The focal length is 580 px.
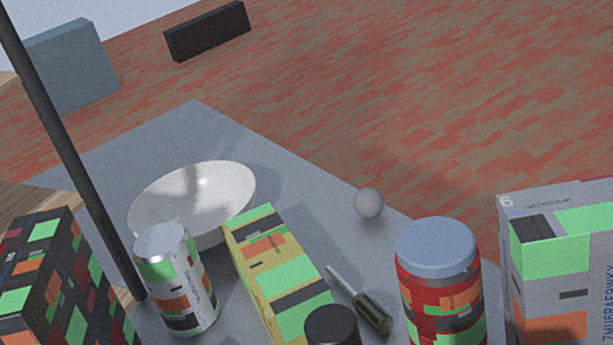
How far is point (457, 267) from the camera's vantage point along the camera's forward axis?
1.612 ft

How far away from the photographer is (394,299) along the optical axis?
2.114 ft

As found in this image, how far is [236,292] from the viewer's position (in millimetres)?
708

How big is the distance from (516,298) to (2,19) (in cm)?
52.1

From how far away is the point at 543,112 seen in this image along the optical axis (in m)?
2.352

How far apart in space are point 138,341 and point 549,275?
429mm

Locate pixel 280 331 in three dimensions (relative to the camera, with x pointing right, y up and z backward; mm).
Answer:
(-26, -159, -582)

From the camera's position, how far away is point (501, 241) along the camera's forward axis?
483 millimetres

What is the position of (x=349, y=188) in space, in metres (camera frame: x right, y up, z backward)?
(0.061, -0.023, -0.836)

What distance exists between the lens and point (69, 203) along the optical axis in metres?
0.644

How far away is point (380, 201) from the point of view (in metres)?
0.751

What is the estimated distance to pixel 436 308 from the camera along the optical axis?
20.14 inches

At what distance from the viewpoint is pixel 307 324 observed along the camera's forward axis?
1.728ft

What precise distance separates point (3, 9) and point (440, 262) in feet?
1.518

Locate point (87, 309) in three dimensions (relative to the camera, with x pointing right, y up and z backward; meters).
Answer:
(-0.203, -0.127, -0.531)
